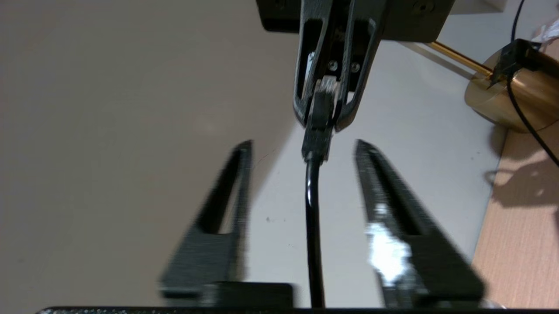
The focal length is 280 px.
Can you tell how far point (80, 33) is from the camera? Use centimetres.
47.8 centimetres.

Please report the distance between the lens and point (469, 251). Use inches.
18.4 inches.

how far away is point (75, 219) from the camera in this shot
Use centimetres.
41.0 centimetres.

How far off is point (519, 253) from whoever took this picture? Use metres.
0.394 metres.

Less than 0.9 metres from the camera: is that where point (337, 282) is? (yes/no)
Yes.

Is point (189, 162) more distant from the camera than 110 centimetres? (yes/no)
No.

